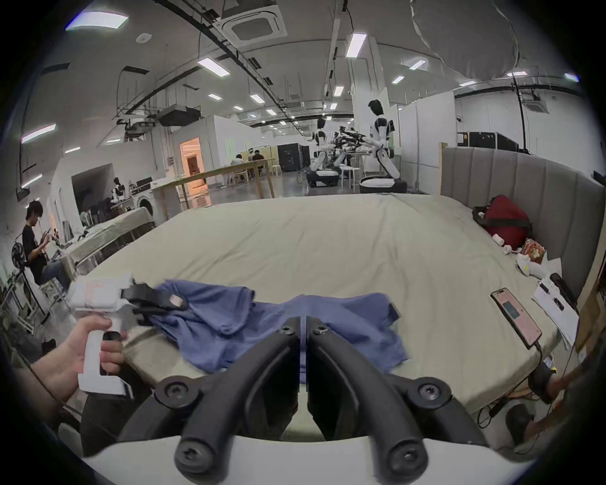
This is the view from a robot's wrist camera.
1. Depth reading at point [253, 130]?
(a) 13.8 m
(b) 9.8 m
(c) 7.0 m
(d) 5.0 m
(c)
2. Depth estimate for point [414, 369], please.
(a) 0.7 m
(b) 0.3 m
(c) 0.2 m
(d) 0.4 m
(c)
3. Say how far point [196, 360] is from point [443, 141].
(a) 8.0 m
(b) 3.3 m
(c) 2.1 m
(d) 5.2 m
(b)
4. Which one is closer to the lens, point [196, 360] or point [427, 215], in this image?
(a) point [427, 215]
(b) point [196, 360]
(b)
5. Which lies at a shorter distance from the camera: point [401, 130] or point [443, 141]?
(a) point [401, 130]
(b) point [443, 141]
(b)
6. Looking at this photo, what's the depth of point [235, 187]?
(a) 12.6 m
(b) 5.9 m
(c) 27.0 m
(b)
